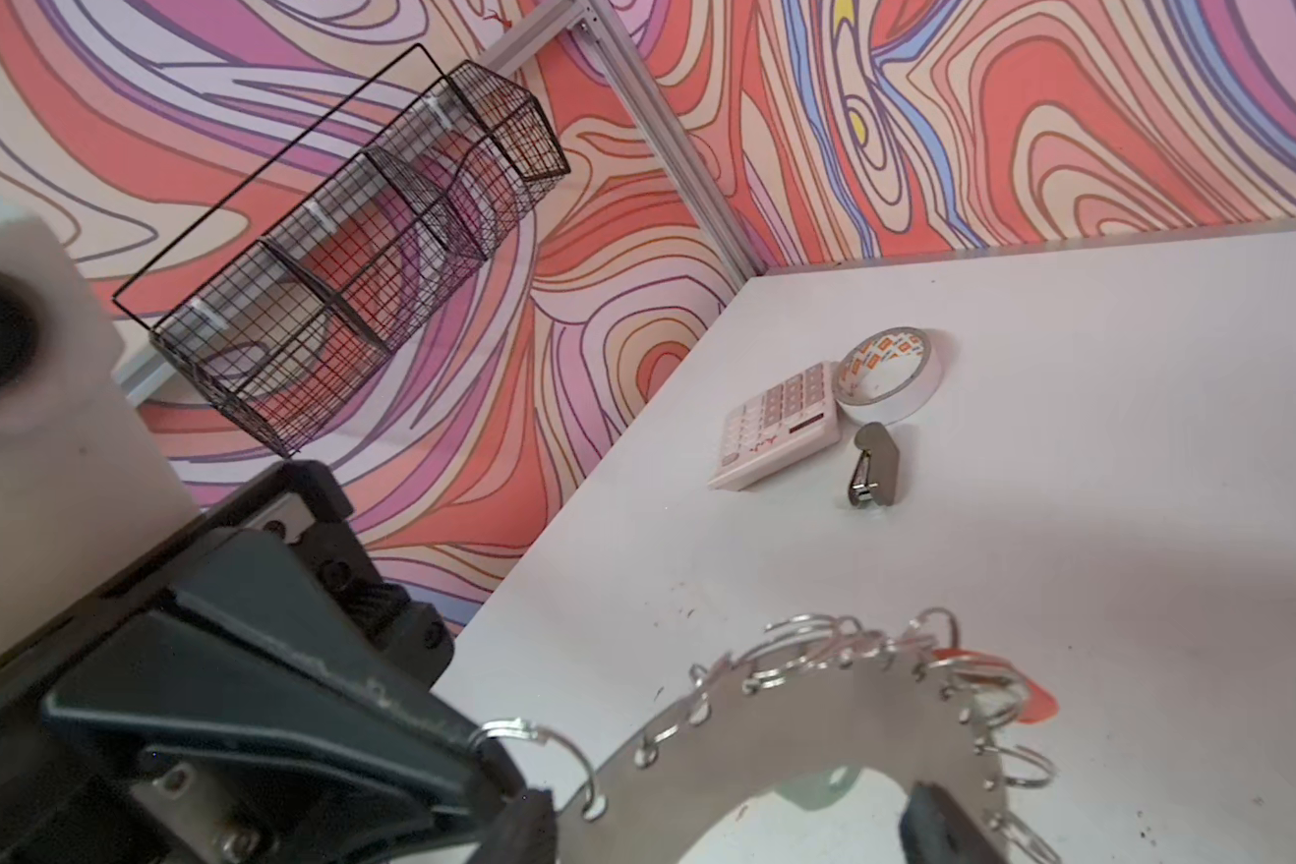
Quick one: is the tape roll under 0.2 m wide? yes
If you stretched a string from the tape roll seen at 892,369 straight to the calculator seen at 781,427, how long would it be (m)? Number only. 0.106
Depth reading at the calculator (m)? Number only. 0.588
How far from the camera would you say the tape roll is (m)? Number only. 0.556
